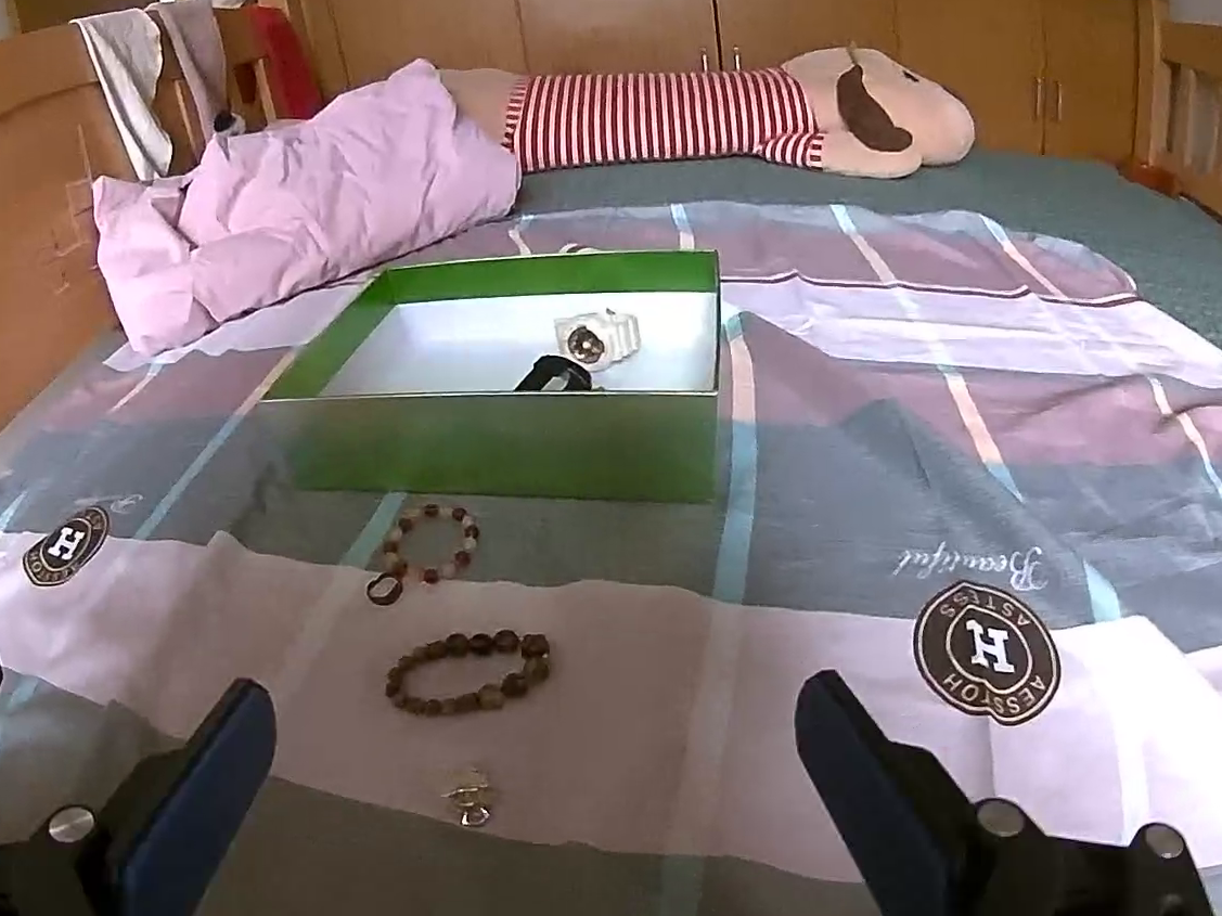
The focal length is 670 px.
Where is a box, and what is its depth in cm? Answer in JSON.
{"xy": [648, 434], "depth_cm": 33.7}
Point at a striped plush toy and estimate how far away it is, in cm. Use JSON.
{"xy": [835, 111], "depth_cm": 85.2}
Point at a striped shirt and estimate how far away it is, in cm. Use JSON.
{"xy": [564, 120], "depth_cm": 97.8}
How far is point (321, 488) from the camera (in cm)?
42.4
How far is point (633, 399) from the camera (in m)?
0.326
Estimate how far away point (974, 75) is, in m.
0.951
